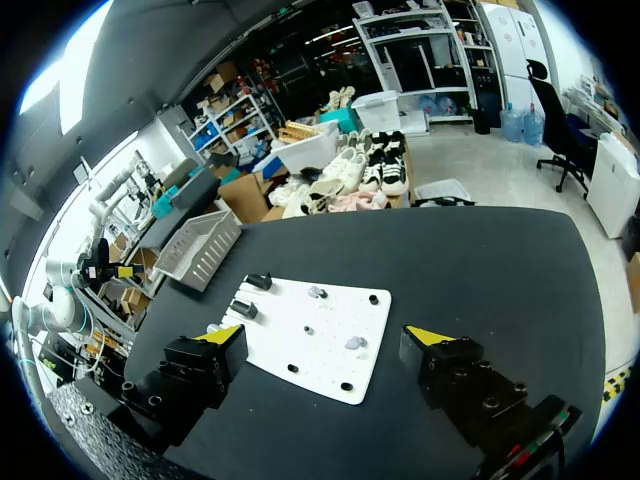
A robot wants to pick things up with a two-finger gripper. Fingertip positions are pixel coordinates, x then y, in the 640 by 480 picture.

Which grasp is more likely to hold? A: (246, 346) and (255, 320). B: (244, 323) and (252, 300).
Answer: B

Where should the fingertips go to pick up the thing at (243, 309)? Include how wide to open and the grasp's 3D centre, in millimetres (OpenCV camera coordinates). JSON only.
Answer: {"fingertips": [[242, 328], [254, 296]], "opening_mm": 65, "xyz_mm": [-135, 108, 348]}

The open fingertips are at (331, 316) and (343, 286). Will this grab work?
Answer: No

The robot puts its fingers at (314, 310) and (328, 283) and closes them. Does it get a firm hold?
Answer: Yes

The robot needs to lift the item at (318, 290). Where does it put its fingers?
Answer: [[306, 294], [334, 302]]

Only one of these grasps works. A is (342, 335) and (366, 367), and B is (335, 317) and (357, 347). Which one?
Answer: A

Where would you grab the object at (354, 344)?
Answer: [[341, 356], [375, 335]]

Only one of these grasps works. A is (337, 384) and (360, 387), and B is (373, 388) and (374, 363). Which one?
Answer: A

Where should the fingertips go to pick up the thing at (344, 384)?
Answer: [[347, 399], [349, 374]]

